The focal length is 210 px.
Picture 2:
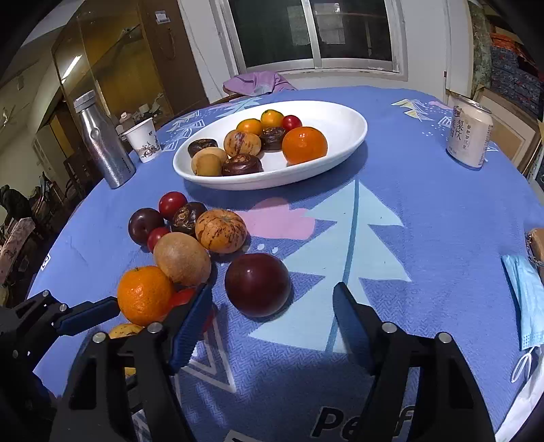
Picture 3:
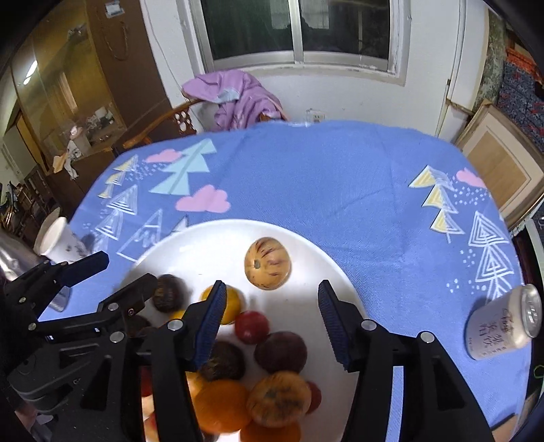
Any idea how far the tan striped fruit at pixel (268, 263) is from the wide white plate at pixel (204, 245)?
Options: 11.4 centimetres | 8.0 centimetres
8.0 centimetres
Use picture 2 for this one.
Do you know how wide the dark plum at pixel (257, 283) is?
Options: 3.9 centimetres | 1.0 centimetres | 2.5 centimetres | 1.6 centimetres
3.9 centimetres
